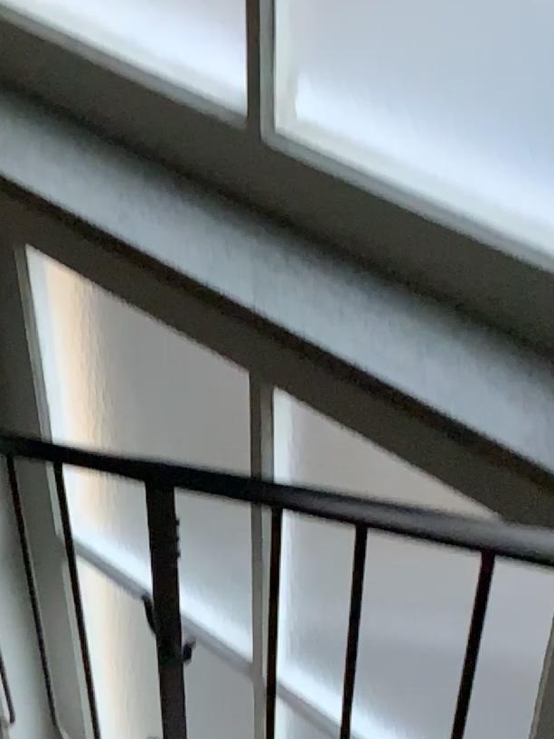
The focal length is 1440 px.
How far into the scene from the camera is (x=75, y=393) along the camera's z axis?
112 inches

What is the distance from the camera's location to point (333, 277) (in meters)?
2.10

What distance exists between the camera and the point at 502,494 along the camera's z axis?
1.88 metres

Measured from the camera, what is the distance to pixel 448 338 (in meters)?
1.99

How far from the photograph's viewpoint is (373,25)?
1.88 metres

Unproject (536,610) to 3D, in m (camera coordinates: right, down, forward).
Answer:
(0.40, 0.37, 2.23)

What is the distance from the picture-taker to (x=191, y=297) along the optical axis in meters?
2.10

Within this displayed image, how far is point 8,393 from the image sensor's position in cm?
295

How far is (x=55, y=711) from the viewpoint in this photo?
9.43ft

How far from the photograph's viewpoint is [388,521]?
1562 millimetres
